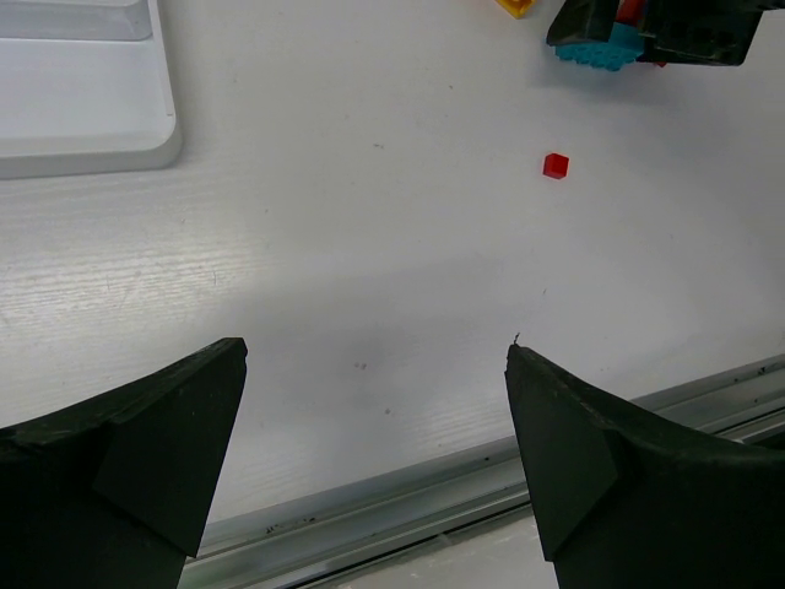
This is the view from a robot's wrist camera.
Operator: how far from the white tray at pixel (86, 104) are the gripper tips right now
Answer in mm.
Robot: The gap is 266 mm.
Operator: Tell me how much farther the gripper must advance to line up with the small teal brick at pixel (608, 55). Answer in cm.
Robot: 32.1 cm or so.
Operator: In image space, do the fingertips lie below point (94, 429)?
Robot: No.
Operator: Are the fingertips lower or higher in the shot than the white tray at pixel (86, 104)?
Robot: In the shot, the fingertips appear lower than the white tray at pixel (86, 104).
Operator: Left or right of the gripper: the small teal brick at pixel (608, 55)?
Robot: From what I can see, right.
